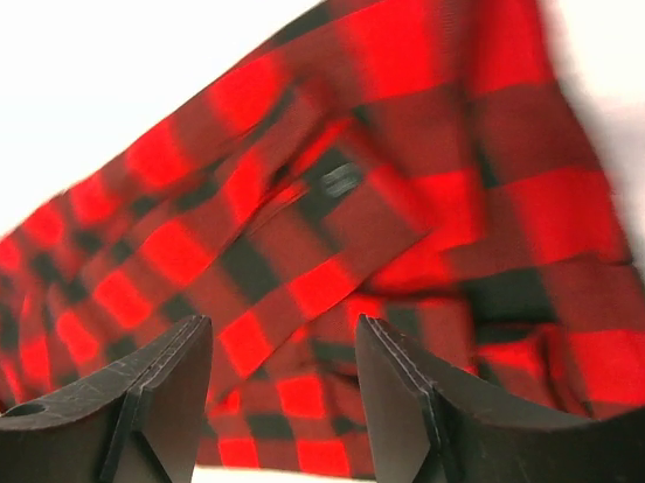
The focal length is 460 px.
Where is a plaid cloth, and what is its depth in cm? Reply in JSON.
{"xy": [392, 165], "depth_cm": 21.7}
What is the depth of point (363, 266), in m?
0.244
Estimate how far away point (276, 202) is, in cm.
25.8
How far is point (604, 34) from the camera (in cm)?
16.9
